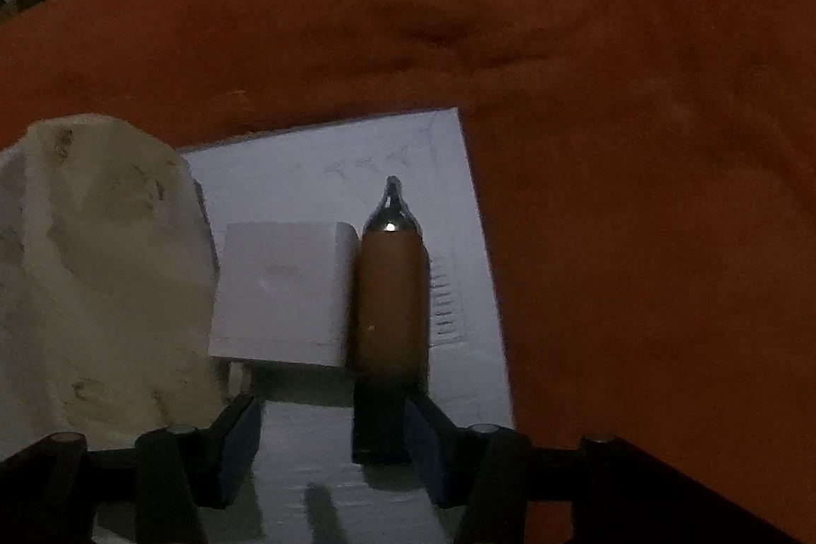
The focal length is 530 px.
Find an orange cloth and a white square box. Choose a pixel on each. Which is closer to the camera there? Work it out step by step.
Orange cloth: pixel (672, 82), depth ~ 25.3 cm
White square box: pixel (284, 288), depth ~ 20.3 cm
Compare the depths: 20.3 < 25.3
Closer: white square box
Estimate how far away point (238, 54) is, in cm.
31.4
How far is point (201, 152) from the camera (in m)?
0.26
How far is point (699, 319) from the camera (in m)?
0.22
